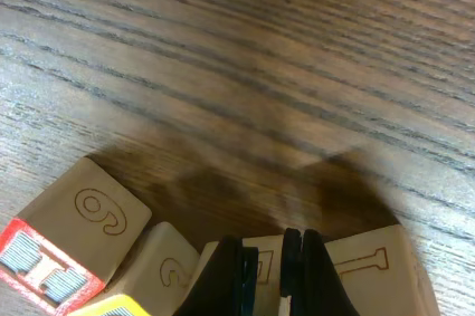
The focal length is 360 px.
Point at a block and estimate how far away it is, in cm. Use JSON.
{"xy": [57, 251], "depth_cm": 9.7}
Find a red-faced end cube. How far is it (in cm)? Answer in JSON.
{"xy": [22, 258], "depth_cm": 10.1}
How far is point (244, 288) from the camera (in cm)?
8.5
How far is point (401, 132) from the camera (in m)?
0.093
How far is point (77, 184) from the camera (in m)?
0.110
